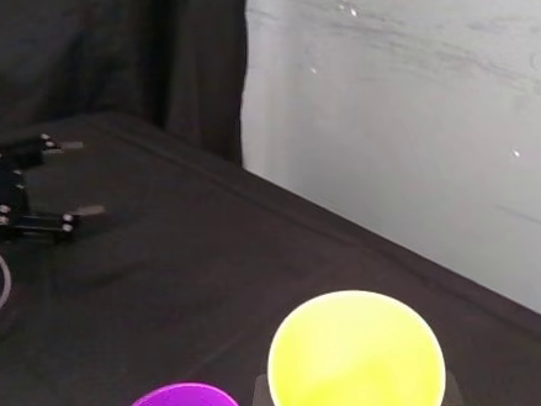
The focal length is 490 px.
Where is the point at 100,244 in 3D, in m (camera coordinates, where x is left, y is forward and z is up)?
(0.179, 0.533, -0.045)

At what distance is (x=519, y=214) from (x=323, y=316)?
60.9 cm

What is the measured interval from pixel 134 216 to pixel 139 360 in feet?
0.744

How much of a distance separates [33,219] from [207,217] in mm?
225

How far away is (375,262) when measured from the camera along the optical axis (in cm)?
50.2

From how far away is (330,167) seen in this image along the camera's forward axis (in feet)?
3.074

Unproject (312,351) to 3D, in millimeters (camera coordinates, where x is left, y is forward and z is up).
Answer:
(-15, 175, -54)

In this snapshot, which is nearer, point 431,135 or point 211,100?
point 431,135

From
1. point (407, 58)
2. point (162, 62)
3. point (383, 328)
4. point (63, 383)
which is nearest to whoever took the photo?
point (383, 328)

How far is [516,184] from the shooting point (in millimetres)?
664

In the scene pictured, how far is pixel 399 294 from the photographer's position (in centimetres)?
45.8

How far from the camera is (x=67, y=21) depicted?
774 mm

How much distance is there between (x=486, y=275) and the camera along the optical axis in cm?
74.6

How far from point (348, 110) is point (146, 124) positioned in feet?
1.125

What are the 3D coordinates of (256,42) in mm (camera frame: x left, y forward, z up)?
(24, 980, 312)

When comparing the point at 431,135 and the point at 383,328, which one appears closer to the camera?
the point at 383,328

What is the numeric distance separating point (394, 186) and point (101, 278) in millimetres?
525

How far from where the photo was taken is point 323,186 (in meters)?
0.970

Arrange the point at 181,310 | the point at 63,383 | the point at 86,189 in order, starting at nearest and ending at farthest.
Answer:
the point at 63,383 → the point at 181,310 → the point at 86,189

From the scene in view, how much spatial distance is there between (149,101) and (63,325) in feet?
1.777

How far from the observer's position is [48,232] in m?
0.383

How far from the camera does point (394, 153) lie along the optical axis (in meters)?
0.810

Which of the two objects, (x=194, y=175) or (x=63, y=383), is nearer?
(x=63, y=383)
